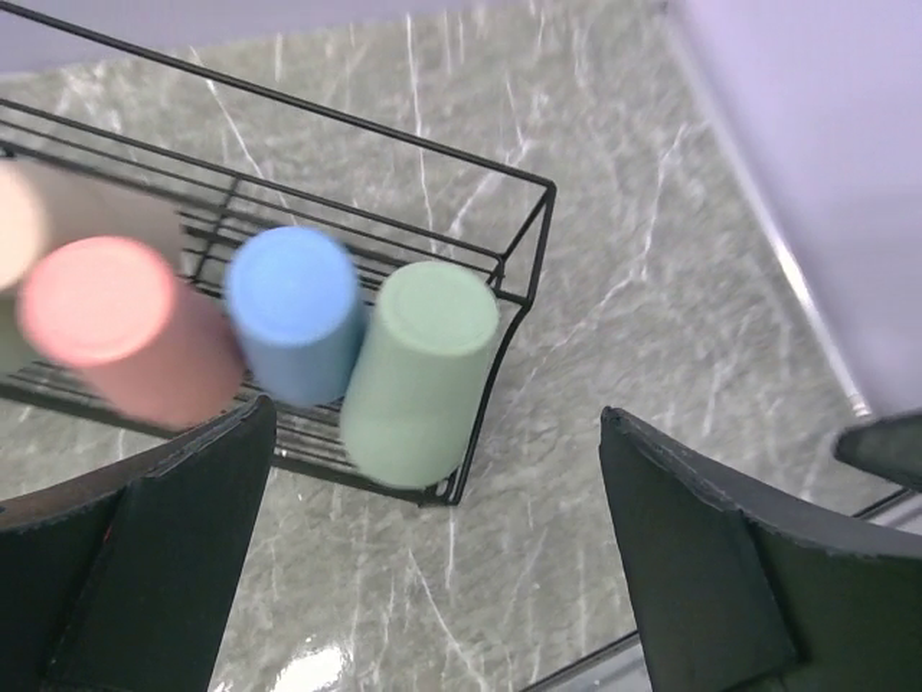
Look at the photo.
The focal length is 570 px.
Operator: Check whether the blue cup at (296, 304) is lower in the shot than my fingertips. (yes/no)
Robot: no
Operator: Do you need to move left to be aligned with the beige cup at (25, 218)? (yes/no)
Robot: yes
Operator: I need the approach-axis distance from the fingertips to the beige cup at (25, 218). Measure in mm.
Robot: around 117 millimetres
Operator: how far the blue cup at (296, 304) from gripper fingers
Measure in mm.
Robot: around 140 millimetres
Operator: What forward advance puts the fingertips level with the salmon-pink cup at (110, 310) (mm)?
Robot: around 87 millimetres
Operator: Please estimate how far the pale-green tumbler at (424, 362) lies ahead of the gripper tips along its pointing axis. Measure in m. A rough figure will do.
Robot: around 0.08 metres
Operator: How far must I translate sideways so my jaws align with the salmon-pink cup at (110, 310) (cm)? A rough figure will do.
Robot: left: 15 centimetres
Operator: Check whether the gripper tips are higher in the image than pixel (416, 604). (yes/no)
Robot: yes
